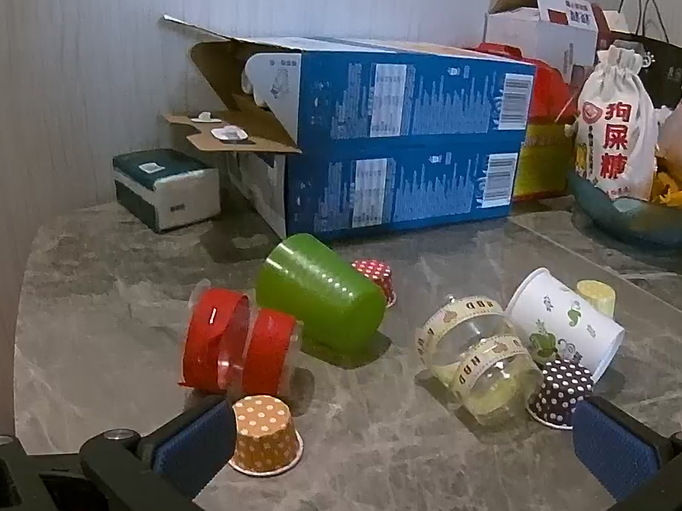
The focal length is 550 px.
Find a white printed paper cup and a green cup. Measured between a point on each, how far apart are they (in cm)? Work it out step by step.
White printed paper cup: pixel (566, 320), depth: about 37.4 cm
Green cup: pixel (322, 290), depth: about 38.6 cm
Gap in the image plane: about 17.3 cm
Depth gap = 38.6 - 37.4 = 1.2 cm
Total distance = sqrt(gap in the image plane^2 + depth gap^2) = sqrt(17.3^2 + 1.2^2) = 17.3 cm
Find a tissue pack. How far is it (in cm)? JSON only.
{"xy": [166, 188], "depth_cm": 55.6}
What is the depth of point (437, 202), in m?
0.632
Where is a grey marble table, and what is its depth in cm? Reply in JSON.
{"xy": [389, 461], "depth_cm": 31.3}
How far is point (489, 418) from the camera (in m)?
0.352
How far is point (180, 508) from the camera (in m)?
0.070
